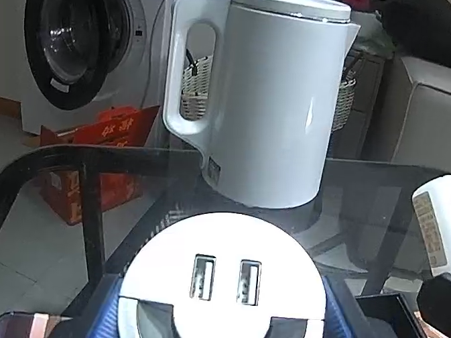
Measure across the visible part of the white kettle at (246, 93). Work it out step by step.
Physical size ≈ 18.3 cm
Opposite edges: (166, 73), (333, 115)
Apparent size = √((333 - 166)² + (115 - 73)²) = 172 px
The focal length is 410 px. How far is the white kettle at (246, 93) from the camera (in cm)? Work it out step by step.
Depth = focal length · physical size / apparent size = 410 · 18.3 / 172 = 43.6 cm
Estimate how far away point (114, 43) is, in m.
1.168
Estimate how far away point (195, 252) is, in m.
0.112
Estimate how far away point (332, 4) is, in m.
0.377
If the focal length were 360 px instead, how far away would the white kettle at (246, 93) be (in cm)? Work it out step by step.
Depth = focal length · physical size / apparent size = 360 · 18.3 / 172 = 38.3 cm
